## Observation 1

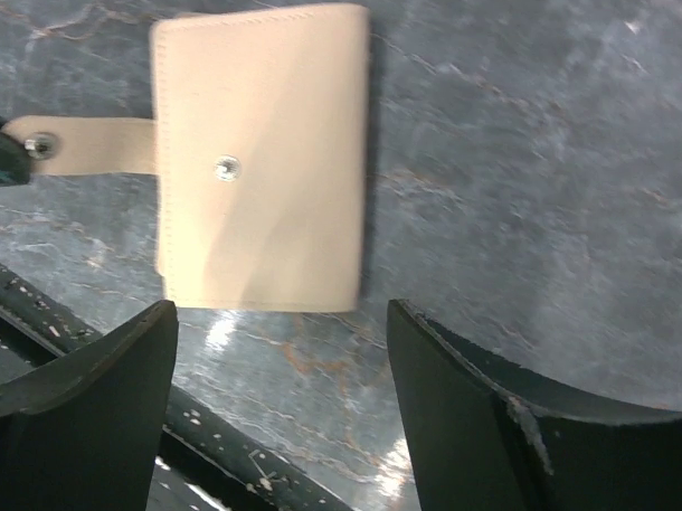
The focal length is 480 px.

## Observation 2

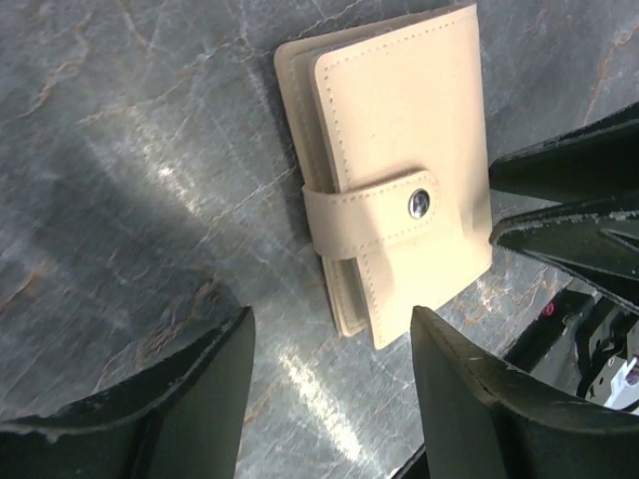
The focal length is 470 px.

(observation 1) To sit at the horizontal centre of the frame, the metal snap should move right.
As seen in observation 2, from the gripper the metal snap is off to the right.
